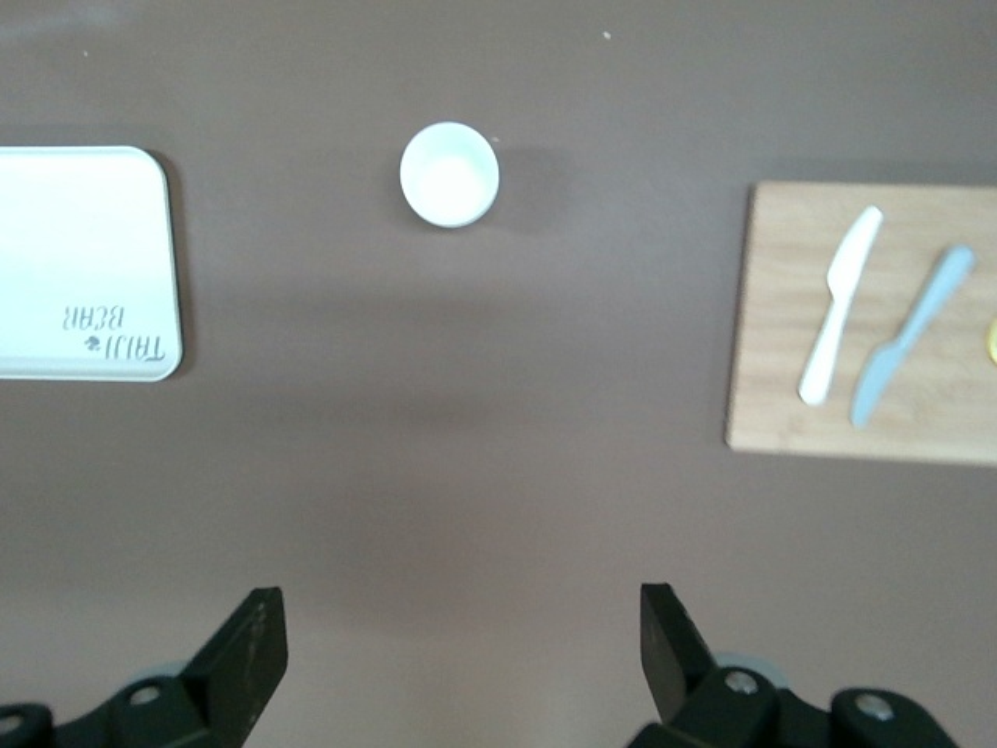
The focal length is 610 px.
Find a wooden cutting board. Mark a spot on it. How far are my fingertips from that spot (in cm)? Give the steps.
Where the fingertips would meet: at (462, 596), depth ≈ 16.4 cm
Wooden cutting board: at (937, 413), depth ≈ 53.6 cm
Forward = object depth - fingertip depth = 53.6 - 16.4 = 37.2 cm
Right of the fingertips ≈ 40.1 cm
Down from the fingertips ≈ -2.6 cm
Straight-line distance = √(forward² + right² + down²) = √(37.2² + 40.1² + (-2.6)²) = 54.8 cm
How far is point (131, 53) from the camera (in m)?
0.541
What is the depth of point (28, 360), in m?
0.601
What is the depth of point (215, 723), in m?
0.114
